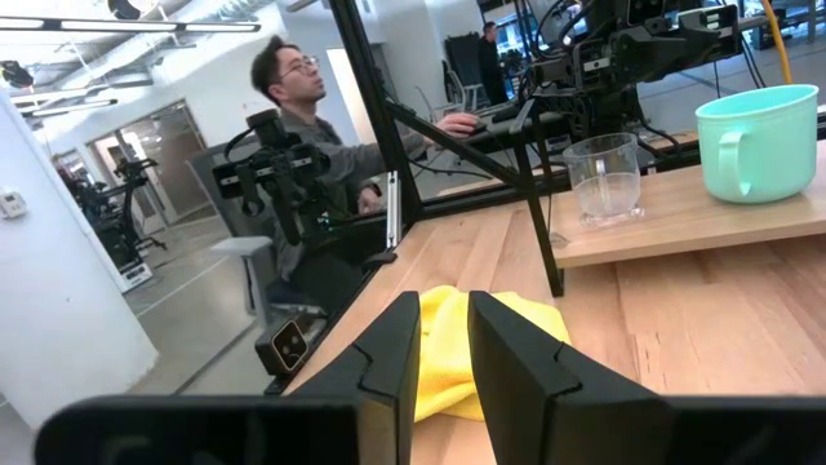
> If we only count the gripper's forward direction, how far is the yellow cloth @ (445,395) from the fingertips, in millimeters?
approximately 161 millimeters
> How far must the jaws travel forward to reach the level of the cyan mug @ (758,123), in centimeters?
approximately 27.0 centimeters
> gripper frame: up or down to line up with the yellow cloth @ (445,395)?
down
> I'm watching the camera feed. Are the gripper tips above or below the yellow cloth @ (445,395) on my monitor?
above
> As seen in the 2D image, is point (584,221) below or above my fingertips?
above
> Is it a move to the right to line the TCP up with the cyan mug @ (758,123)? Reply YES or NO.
YES
